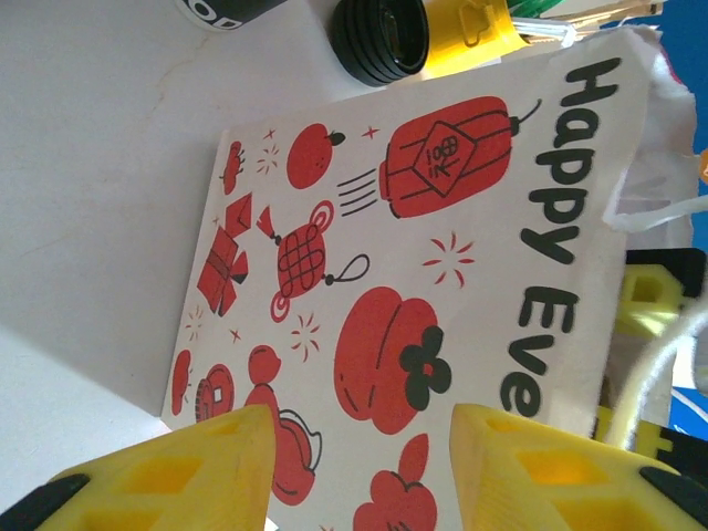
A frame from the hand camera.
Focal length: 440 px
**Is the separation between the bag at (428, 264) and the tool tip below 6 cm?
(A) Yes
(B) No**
(B) No

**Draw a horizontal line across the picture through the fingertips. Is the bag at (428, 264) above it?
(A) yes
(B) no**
(A) yes

